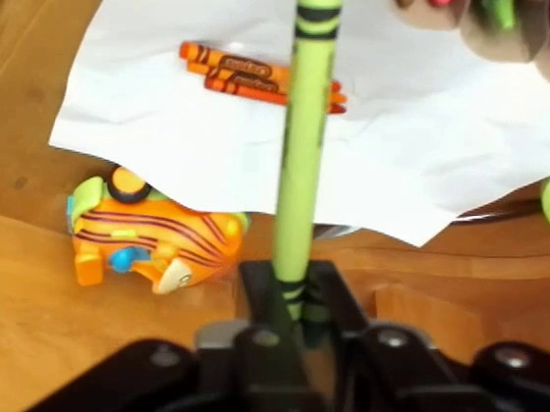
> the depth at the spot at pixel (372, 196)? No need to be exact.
19 inches.
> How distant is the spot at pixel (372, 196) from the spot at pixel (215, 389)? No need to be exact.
15 inches.
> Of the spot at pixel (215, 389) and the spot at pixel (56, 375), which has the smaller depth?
The spot at pixel (215, 389).
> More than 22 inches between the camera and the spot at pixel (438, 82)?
No.
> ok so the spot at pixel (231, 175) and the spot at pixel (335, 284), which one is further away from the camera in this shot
The spot at pixel (231, 175).
